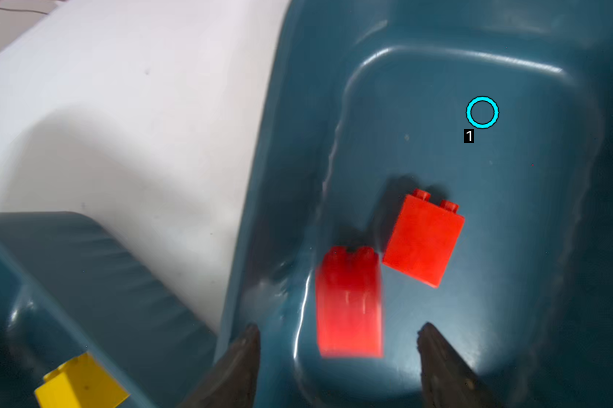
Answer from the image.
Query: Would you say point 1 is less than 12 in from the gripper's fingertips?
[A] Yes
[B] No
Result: A
